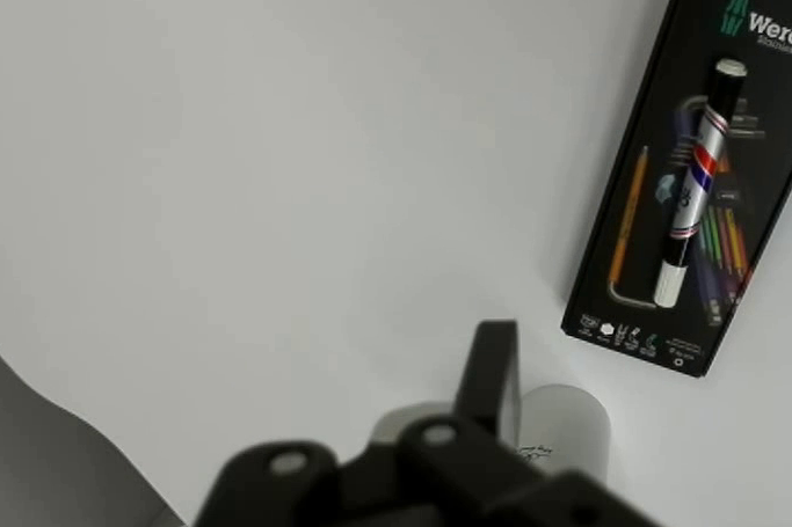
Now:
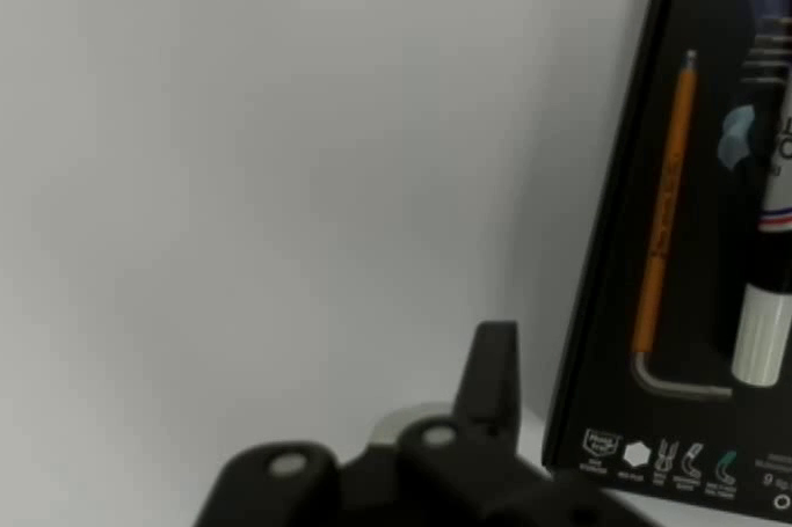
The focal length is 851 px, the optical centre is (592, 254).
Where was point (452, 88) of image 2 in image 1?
[534, 137]
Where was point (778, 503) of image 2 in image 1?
[676, 362]
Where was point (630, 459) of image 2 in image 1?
[603, 331]
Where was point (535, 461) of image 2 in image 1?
[561, 324]
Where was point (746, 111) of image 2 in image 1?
[670, 177]
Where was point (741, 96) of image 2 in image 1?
[668, 170]
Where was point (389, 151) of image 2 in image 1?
[499, 163]
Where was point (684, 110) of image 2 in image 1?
[640, 173]
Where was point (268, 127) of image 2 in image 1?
[441, 145]
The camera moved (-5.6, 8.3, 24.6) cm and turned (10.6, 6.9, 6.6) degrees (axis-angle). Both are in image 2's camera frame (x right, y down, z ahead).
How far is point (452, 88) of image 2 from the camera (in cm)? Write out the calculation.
Match in image 1: (534, 137)
Lens distortion: small
With the camera's turn undone = (534, 137) rotated by (-10.6, -6.9, -6.6) degrees = (426, 308)
Shift in y = 308 - 88 = 220 px
Pixels from centre = 308 - 254 = 54 px
Depth = (focal length · move down - pixels from centre · move ahead) / shift = (851 · 8.3 - 54 · 24.6) / 220 = (7063.3 - 1328.4) / 220 = 5734.9 / 220 = 26.1 cm
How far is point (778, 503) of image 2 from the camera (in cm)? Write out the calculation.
Match in image 1: (676, 362)
Lens distortion: small
With the camera's turn undone = (676, 362) rotated by (-10.6, -6.9, -6.6) degrees = (596, 522)
Shift in x = 596 - 778 = -182 px
Pixels from centre = 596 - 592 = 4 px
Depth = (focal length · move right - pixels from centre · move ahead) / shift = (851 · (-5.6) - 4 · 24.6) / (-182) = (-4765.6 - 98.4) / (-182) = -4864 / (-182) = 26.7 cm
